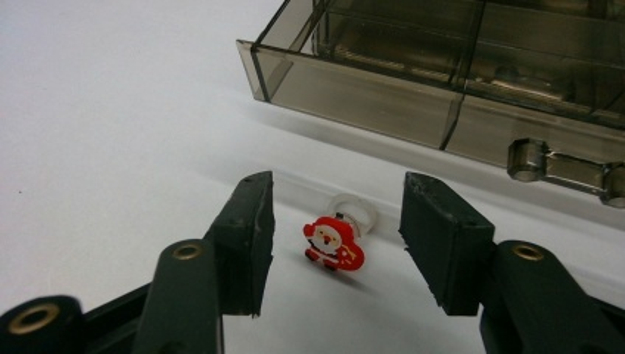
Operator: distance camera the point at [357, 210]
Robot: 14.0 centimetres.
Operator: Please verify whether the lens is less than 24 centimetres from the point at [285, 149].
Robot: Yes.
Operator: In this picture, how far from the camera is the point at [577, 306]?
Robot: 5.2 centimetres.
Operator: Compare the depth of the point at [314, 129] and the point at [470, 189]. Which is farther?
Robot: The point at [314, 129].
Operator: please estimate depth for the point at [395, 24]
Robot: 16.0 centimetres.
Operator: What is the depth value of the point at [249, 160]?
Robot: 15.9 centimetres.
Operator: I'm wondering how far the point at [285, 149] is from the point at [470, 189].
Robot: 8.9 centimetres.
